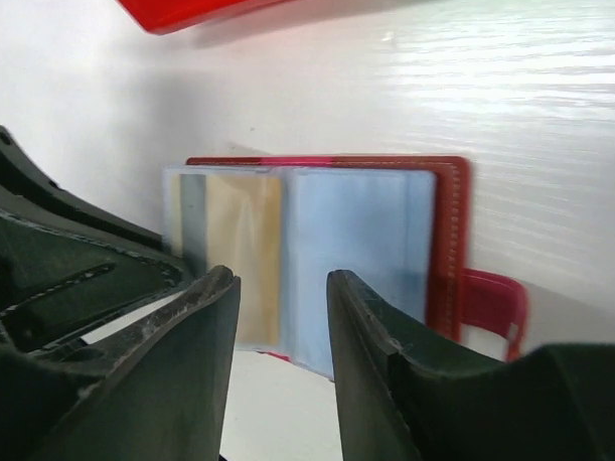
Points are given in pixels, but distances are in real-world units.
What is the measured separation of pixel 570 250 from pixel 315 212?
3.72 inches

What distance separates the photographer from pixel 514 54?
14.4cm

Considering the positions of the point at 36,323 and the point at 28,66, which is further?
the point at 28,66

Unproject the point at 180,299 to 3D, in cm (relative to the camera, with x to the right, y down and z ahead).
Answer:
(-3.2, 1.8, 10.9)

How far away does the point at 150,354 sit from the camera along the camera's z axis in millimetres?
73

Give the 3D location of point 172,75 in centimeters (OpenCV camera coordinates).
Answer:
(-8.0, -9.2, 25.3)

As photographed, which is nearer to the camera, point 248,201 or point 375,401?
point 375,401

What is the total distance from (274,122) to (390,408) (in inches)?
6.39

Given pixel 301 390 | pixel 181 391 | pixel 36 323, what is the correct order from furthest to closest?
pixel 301 390 → pixel 36 323 → pixel 181 391

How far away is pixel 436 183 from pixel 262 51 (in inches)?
4.29

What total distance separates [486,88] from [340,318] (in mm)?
93

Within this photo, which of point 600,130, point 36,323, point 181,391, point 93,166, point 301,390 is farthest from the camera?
point 93,166

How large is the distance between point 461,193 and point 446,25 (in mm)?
60

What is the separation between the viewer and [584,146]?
13.6cm

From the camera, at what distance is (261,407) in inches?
9.68

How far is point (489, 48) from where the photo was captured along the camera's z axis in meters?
0.149

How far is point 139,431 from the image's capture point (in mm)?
61

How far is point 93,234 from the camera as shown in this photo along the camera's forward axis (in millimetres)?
186

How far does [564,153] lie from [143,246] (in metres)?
0.170

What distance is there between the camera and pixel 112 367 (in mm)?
61

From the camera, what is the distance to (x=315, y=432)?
223 millimetres

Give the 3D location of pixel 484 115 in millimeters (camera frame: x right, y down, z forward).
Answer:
(61, -40, 152)

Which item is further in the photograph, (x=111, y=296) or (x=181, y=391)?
(x=111, y=296)
